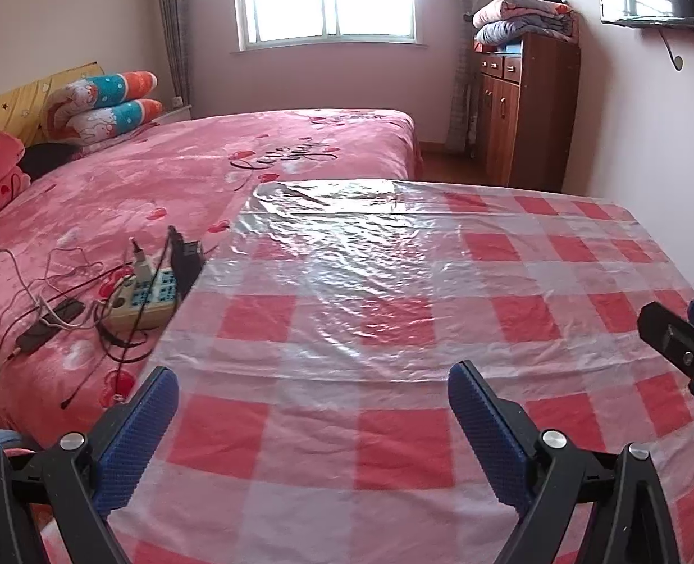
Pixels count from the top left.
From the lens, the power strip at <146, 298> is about 0.41m away.
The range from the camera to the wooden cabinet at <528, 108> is 1.27m.
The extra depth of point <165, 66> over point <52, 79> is 0.95m.
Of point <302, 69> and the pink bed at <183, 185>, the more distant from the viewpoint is point <302, 69>.
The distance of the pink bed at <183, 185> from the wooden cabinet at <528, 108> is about 1.46m.
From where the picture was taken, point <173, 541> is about 0.13m away.
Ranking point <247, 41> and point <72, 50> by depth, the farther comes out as point <247, 41>.
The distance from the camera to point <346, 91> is 2.35m.
